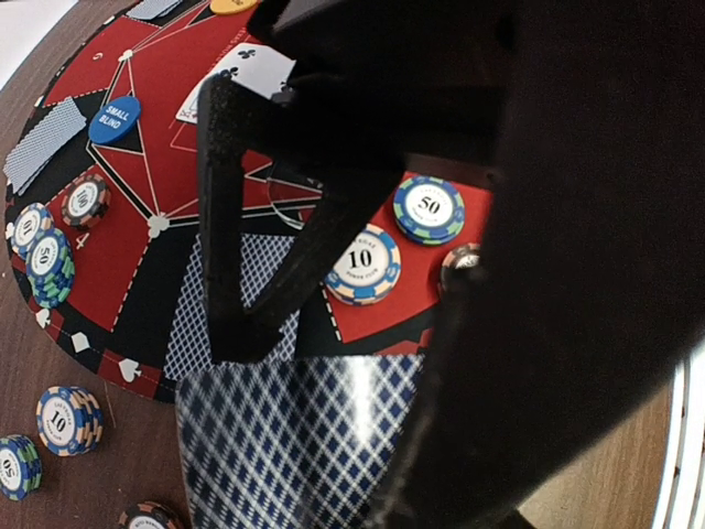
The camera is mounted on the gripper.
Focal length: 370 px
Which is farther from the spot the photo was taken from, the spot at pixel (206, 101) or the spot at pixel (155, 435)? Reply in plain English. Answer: The spot at pixel (155, 435) is further away.
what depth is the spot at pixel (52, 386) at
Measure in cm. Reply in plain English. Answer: It's 17.0 cm away.
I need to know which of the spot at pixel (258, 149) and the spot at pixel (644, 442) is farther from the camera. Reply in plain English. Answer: It's the spot at pixel (644, 442).
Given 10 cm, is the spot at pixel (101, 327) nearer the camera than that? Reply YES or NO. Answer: NO
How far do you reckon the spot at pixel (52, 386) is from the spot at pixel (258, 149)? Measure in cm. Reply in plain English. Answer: 21.2 cm or so.
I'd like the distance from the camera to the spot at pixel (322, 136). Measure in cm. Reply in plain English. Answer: Roughly 10.0 cm.
